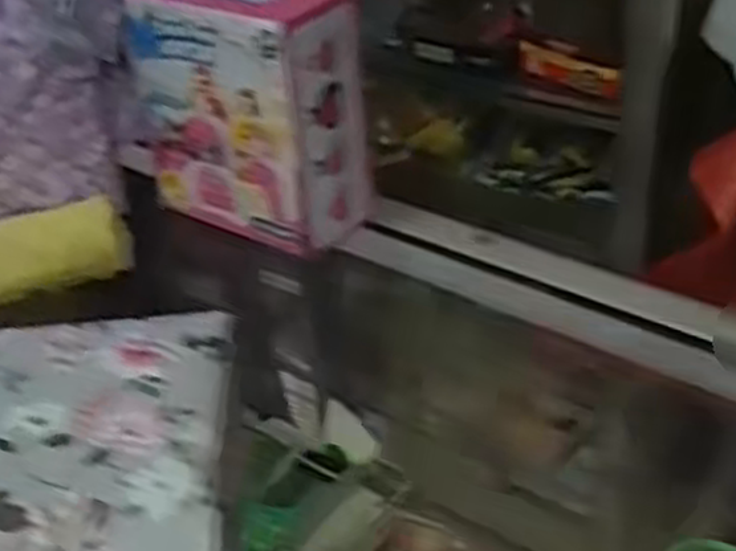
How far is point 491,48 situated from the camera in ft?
4.246

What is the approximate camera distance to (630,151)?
1145 millimetres

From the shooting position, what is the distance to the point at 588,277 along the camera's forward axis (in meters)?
0.537

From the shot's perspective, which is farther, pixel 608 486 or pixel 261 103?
pixel 608 486

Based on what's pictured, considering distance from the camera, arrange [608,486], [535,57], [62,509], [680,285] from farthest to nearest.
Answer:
[608,486] → [535,57] → [680,285] → [62,509]

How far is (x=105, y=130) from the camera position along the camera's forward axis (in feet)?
1.986

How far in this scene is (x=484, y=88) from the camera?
1.311 meters

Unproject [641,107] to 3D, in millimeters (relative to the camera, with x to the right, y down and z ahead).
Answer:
(306, -188, 1117)

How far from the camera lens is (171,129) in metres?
0.591

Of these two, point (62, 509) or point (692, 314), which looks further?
point (692, 314)

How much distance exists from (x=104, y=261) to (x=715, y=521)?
4.129 feet

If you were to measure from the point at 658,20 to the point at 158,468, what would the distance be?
0.899 m

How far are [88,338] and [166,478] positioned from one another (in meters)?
0.094

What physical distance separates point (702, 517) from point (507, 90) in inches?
29.46

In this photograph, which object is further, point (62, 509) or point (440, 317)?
point (440, 317)

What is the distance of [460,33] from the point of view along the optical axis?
4.272ft

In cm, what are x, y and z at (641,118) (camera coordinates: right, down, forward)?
(30.7, -17.6, 112.2)

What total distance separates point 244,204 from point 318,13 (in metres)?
0.130

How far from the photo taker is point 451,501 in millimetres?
1686

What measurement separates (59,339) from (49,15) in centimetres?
22.5

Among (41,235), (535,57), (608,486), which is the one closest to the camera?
(41,235)

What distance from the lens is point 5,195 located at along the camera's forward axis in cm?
61.1

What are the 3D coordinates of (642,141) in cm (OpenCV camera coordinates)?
(31.0, -15.2, 112.6)
